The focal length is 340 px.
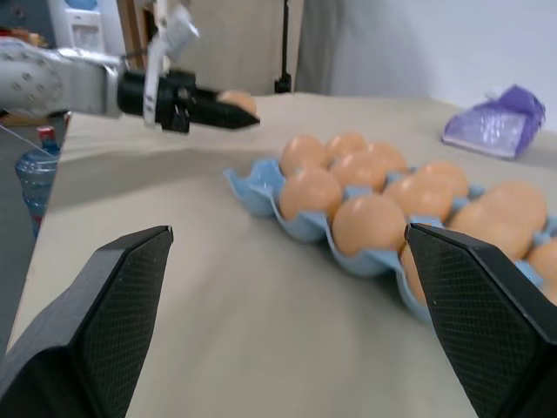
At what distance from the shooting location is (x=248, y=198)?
0.252 m

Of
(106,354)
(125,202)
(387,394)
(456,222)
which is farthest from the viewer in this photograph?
(125,202)

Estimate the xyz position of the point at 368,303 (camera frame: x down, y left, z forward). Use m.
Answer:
(0.055, -0.055, 0.196)

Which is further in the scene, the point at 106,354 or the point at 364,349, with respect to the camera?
the point at 364,349

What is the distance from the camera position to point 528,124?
485 millimetres

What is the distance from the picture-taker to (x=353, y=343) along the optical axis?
6.62 inches

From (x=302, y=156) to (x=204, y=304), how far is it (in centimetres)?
14.9

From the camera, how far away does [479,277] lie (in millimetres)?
69

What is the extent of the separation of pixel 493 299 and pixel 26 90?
0.363 metres

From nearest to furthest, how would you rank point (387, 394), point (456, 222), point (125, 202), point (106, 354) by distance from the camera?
1. point (106, 354)
2. point (387, 394)
3. point (456, 222)
4. point (125, 202)

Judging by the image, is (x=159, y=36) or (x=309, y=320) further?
(x=159, y=36)

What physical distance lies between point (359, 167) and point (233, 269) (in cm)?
11.9

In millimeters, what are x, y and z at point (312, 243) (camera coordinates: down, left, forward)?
(26, -28, 248)

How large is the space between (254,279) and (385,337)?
0.080 m

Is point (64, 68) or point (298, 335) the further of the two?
point (64, 68)

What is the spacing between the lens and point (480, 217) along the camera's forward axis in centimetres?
20.5

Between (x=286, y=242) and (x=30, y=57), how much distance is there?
0.269 meters

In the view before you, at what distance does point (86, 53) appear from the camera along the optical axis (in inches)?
12.92

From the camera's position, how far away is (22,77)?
0.290 m

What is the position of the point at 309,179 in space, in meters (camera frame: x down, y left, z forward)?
(-0.018, -0.024, 0.225)

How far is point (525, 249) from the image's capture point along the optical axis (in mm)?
200

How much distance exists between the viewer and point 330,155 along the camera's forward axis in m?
0.315

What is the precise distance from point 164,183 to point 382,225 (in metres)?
0.208
